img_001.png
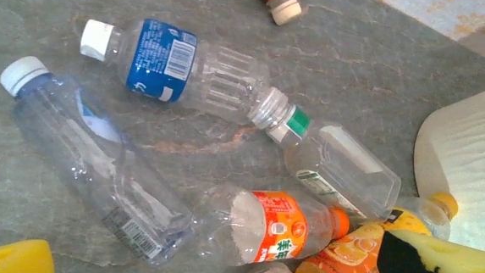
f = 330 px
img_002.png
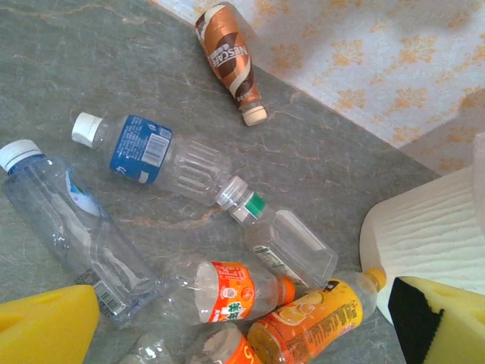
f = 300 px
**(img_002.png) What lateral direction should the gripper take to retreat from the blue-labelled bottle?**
right

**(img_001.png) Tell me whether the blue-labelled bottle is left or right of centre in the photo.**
left

